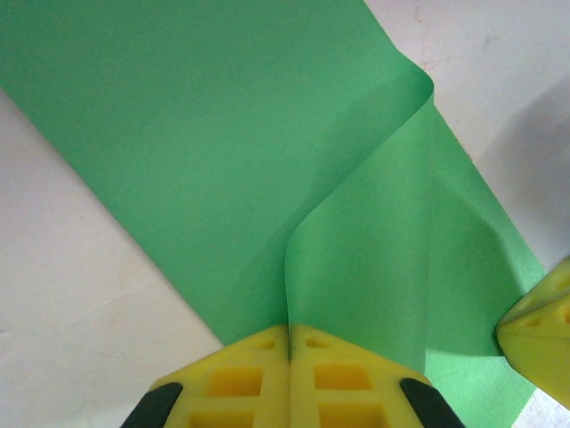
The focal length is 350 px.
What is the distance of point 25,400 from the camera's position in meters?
0.08

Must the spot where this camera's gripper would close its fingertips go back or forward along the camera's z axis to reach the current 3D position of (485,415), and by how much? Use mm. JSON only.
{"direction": "forward", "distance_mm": 20}

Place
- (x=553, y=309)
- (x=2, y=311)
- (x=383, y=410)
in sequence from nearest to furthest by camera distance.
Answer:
(x=383, y=410), (x=2, y=311), (x=553, y=309)

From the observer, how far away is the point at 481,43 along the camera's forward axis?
125 mm

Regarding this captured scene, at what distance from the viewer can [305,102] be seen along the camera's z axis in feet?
0.34

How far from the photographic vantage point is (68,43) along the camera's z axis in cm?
8.6

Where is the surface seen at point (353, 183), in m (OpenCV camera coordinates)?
(0.020, -0.009, 0.102)

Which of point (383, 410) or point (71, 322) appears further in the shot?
point (71, 322)

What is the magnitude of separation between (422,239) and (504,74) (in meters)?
0.07

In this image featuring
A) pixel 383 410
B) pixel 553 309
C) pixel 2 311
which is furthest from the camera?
pixel 553 309

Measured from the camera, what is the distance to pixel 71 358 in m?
0.08

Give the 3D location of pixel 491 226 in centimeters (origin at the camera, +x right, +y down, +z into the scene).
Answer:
(7.0, 0.5, 11.9)

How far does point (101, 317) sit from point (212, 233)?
0.110ft

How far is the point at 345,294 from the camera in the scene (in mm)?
98

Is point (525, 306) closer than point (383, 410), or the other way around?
point (383, 410)

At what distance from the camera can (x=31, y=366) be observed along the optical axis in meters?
0.08

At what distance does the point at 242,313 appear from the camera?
9.4cm

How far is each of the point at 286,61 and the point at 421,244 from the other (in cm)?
6.8

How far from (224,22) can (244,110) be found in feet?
0.08

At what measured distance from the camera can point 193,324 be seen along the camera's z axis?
0.297ft

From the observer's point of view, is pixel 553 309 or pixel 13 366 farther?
pixel 553 309

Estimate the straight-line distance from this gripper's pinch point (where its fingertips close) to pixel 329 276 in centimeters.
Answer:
2.1

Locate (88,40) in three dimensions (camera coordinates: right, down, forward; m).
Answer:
(-0.050, -0.043, 0.087)

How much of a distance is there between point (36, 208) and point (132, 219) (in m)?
0.02

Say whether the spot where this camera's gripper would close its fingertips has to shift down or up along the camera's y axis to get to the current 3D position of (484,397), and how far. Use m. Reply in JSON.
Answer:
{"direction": "down", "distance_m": 0.026}

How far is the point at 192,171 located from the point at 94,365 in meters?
0.05

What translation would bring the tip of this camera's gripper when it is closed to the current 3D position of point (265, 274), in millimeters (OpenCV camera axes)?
(-7, -18, 3)
